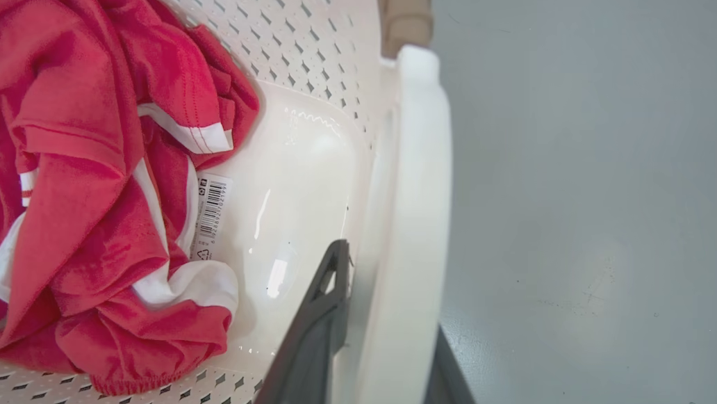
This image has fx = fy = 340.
**Question:** Along the viewing direction, how far away is pixel (21,48)? Tell me briefly.
**Answer:** Roughly 13.6 cm from the viewpoint.

**Question:** What's the depth of pixel (557,163) in this frame? Tell me briefly.
**Answer:** Depth: 19.6 cm.

**Question:** is pixel (511,359) further away than 10 cm from cam
(yes/no)
**Answer:** yes

